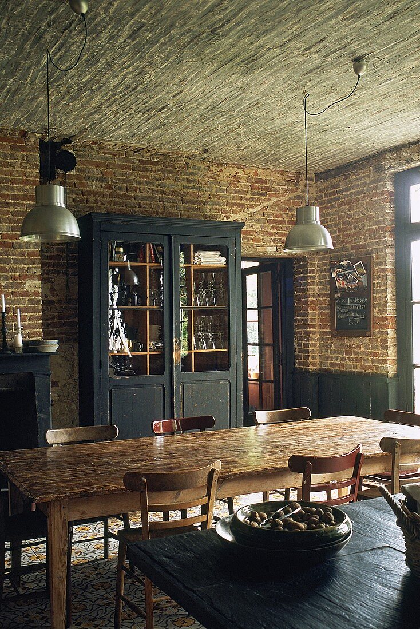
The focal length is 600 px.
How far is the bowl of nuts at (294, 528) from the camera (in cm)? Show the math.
Edges: (230, 526), (352, 526)
Real span ≈ 34.3 cm
Span in the image = 352 - 230 = 122 px
Distance from the camera = focal length * real span / span in the image = 600 * 34.3 / 122 = 168.7 cm
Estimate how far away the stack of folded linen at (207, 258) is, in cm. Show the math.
Edges: (193, 257), (226, 259)
Real span ≈ 32.6 cm
Span in the image = sqrt((226 - 193)^2 + (259 - 257)^2) = 33 px
Distance from the camera = focal length * real span / span in the image = 600 * 32.6 / 33 = 592.7 cm
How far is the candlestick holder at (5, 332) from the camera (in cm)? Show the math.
Edges: (1, 312), (6, 352)
Real span ≈ 33.9 cm
Span in the image = sqrt((6 - 1)^2 + (352 - 312)^2) = 40 px
Distance from the camera = focal length * real span / span in the image = 600 * 33.9 / 40 = 508.5 cm
